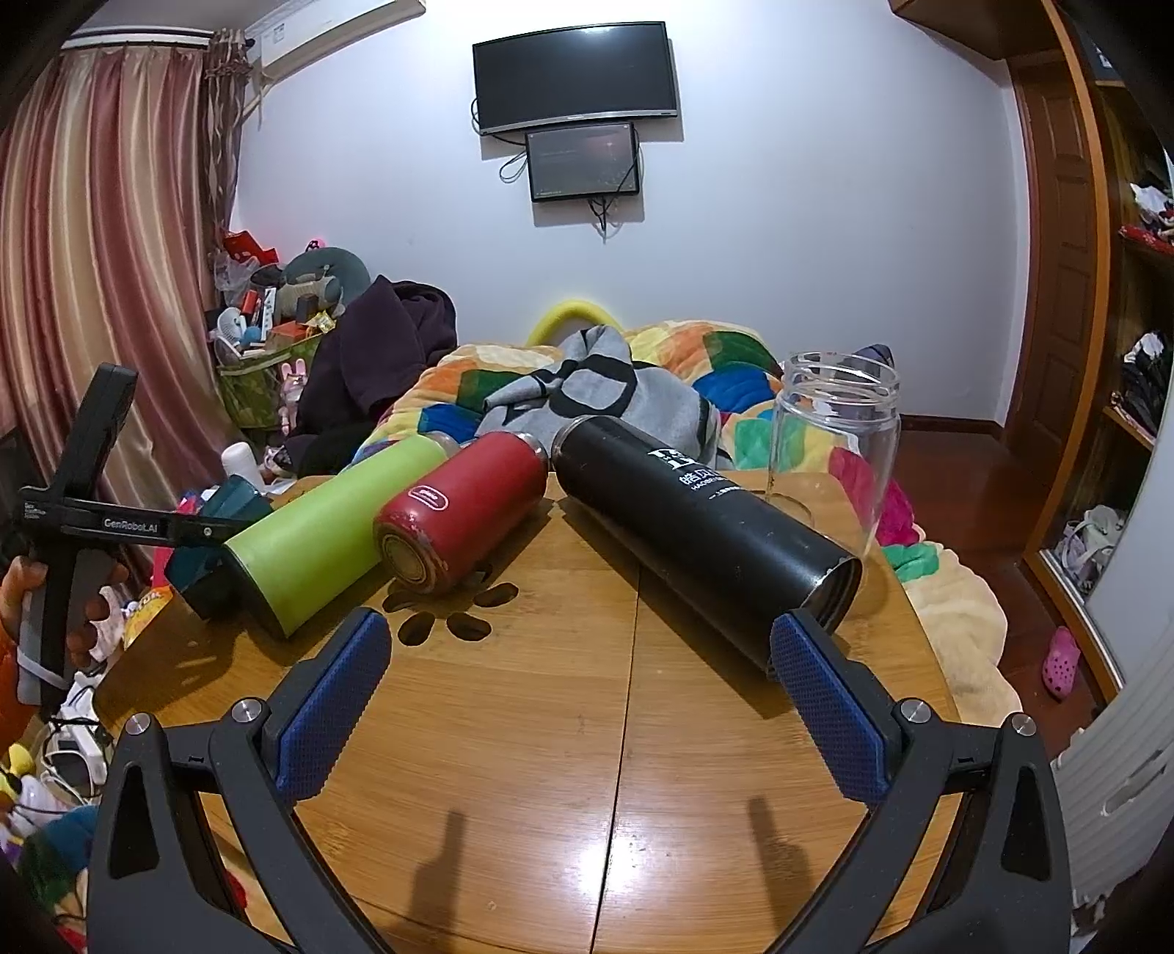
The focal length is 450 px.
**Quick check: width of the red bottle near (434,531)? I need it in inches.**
Best guess: 2.3 inches.

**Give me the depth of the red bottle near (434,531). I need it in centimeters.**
Depth: 23.4 centimeters.

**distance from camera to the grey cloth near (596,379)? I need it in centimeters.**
About 60.7 centimeters.

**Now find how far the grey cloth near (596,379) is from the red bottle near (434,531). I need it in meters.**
It's about 0.424 meters.

